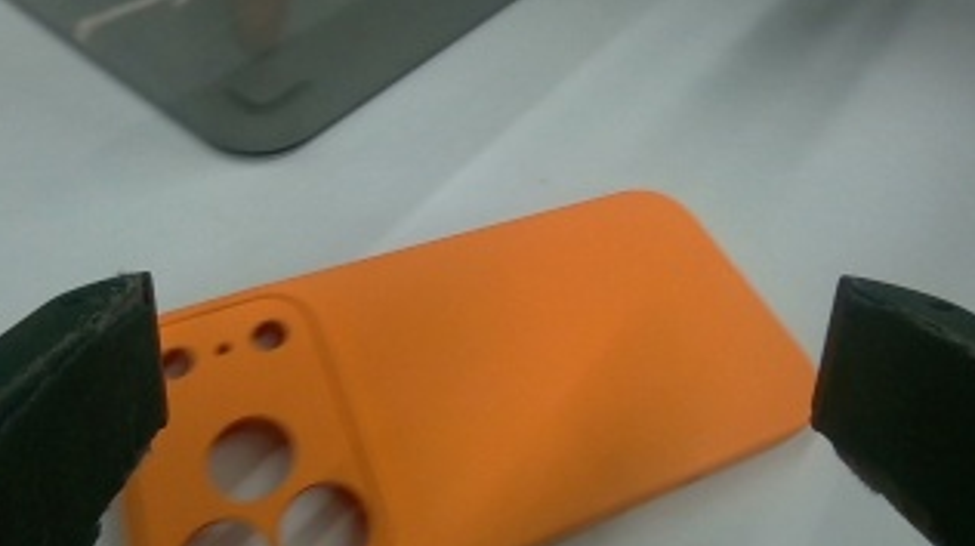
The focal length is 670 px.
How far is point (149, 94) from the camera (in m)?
0.211
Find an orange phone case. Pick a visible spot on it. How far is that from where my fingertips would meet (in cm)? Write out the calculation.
Where the fingertips would meet: pixel (485, 297), depth ≈ 11.4 cm
Orange phone case: pixel (507, 374), depth ≈ 15.1 cm
Ahead = object depth − fingertip depth = 15.1 − 11.4 = 3.7 cm
Right of the fingertips ≈ 0.8 cm
Down from the fingertips ≈ 2.0 cm
Distance = √(ahead² + right² + down²) = √(3.7² + 0.8² + 2.0²) = 4.3 cm
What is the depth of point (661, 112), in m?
0.231
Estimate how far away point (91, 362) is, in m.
0.073
